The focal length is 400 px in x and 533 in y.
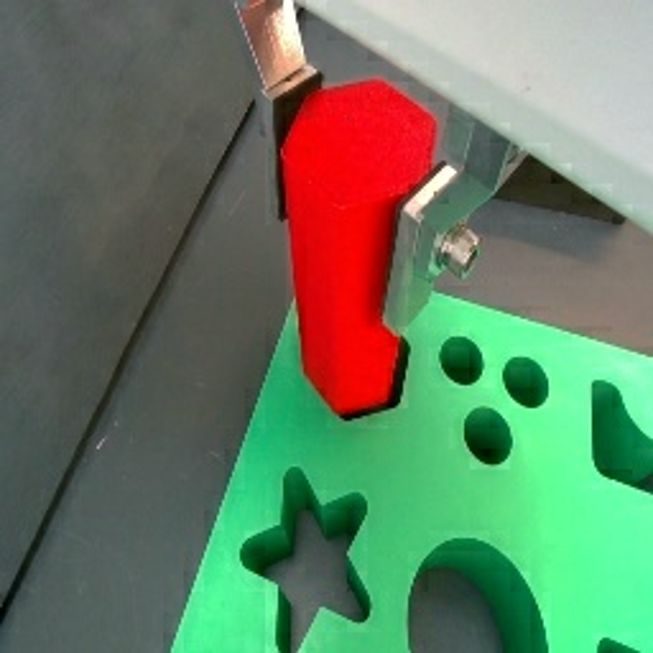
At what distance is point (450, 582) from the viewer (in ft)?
0.653

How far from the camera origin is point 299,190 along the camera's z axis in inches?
4.81

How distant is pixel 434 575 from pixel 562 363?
0.103m

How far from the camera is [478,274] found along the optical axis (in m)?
0.290

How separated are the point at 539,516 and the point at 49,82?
0.343 metres

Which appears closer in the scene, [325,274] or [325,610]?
[325,274]

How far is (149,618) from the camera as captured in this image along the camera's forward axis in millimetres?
207

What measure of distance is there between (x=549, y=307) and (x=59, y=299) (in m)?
0.324

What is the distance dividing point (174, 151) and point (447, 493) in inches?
10.97

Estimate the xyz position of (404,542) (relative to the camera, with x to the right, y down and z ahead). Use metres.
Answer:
(0.036, 0.068, 0.169)

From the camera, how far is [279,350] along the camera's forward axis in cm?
21.4

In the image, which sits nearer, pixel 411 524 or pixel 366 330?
pixel 366 330

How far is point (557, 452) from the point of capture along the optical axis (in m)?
0.181

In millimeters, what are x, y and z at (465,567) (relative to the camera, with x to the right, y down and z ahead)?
(70, 85, 189)

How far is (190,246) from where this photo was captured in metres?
0.319

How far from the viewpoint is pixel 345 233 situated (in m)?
0.116

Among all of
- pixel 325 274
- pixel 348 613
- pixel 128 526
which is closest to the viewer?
pixel 325 274

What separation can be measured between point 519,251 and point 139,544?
295 mm

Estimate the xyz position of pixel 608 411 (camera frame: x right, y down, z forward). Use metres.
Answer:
(0.147, 0.032, 0.201)

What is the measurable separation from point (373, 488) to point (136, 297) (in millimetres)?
200

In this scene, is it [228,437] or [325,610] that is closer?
[325,610]

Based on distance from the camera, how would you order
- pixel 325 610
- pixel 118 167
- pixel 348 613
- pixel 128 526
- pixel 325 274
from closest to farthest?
pixel 325 274 < pixel 325 610 < pixel 348 613 < pixel 128 526 < pixel 118 167

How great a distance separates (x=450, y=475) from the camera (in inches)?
7.07
